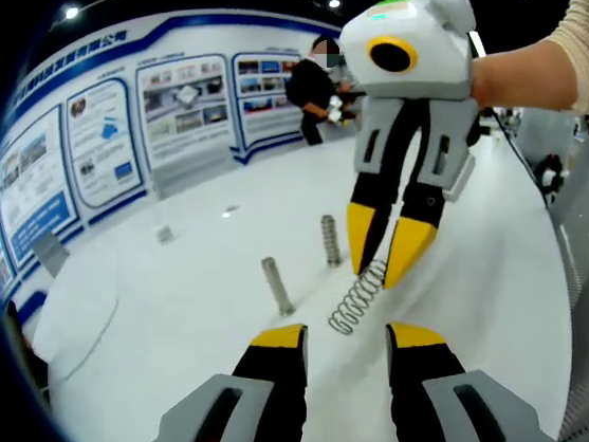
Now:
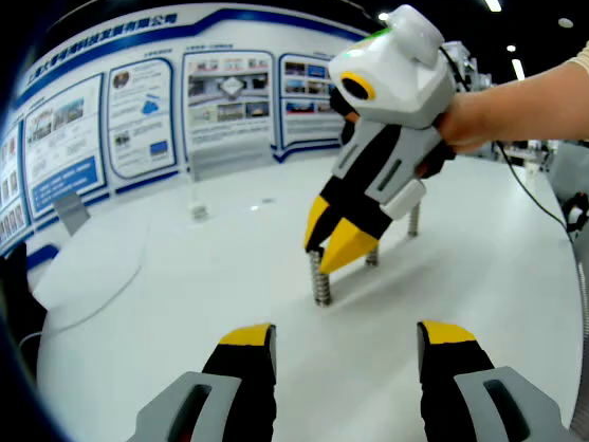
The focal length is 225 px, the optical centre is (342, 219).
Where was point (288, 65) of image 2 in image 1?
[241, 64]
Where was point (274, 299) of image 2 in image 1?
[249, 313]
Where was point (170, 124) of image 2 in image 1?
[131, 144]
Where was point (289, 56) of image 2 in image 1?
[241, 55]
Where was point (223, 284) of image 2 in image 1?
[199, 305]
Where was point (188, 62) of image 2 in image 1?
[142, 78]
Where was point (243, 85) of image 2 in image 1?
[198, 91]
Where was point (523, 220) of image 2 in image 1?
[500, 191]
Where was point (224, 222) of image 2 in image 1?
[193, 238]
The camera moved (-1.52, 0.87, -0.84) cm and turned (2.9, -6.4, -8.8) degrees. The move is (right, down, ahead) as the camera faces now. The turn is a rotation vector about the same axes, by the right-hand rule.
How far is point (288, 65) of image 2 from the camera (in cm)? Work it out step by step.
Same point in image 1: (241, 64)
Lens distortion: too large to triangulate
Estimated depth ≈ 197.4 cm
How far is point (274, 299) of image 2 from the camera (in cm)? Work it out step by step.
Same point in image 1: (249, 313)
Lens distortion: too large to triangulate
Estimated depth ≈ 20.4 cm
